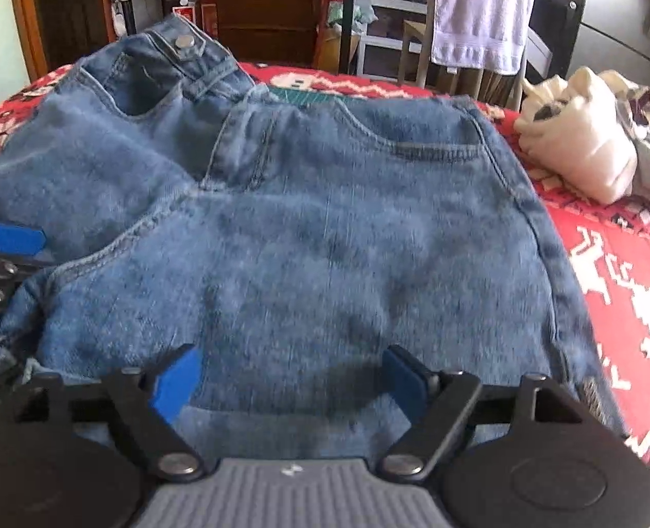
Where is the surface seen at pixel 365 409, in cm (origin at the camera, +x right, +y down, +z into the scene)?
(1.7, 6.0, 14.9)

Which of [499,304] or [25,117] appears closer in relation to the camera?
[499,304]

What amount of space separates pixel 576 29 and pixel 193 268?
1765mm

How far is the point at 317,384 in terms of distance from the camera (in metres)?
0.154

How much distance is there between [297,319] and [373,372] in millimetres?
41

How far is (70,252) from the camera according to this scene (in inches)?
6.94

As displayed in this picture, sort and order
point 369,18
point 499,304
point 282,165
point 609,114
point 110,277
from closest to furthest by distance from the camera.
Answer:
1. point 110,277
2. point 499,304
3. point 282,165
4. point 609,114
5. point 369,18

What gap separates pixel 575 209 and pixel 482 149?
0.419 feet

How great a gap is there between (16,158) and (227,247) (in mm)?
195

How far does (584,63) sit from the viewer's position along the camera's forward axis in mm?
1199

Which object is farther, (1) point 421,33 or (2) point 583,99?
(1) point 421,33

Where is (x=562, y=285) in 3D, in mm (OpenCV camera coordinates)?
(140, 13, 194)

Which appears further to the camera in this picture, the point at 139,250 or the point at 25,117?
the point at 25,117

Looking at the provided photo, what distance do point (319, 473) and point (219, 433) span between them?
3.75 inches

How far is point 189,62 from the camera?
0.907ft

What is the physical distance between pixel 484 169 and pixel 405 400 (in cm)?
18.7

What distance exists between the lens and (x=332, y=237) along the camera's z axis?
20.4 cm

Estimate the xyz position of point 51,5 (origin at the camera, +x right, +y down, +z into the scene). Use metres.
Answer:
(-1.646, -1.609, 1.496)

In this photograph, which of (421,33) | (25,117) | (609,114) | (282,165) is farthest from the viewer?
(421,33)

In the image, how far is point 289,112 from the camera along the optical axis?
0.243 metres

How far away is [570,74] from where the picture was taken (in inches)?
49.64

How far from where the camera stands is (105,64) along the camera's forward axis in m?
0.264

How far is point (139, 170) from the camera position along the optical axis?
0.728ft
